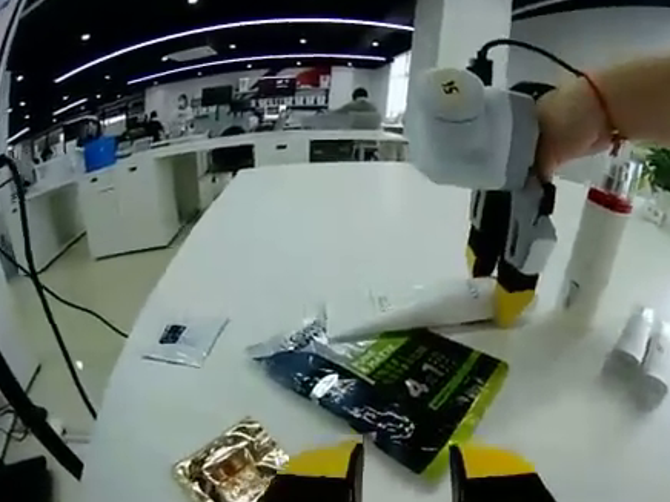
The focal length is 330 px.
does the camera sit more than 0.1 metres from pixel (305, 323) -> yep
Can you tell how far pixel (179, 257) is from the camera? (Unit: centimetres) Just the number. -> 40.3
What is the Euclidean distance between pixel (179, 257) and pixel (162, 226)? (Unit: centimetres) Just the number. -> 224.5
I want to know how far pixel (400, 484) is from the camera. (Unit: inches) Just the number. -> 5.2
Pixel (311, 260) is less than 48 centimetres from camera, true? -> yep
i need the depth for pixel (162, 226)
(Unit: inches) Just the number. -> 90.9
